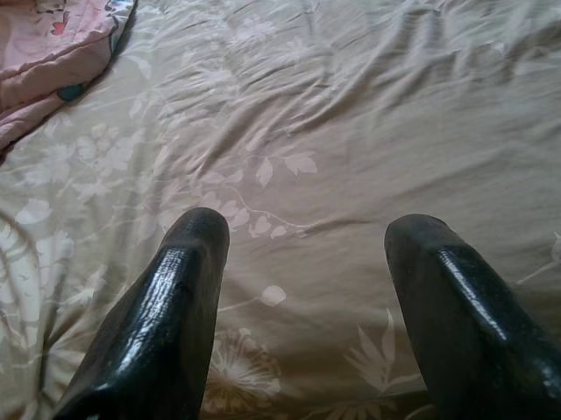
between point (487, 248) and point (340, 67) which is further from camera Probably point (340, 67).
Has point (300, 287) got more than 10 cm of space between it and the camera? yes
From where this photo was taken, how far away is point (519, 80)? It's about 34.9 cm away.
How far into the scene is point (93, 33), counting from the camera? That's 61.3 cm.
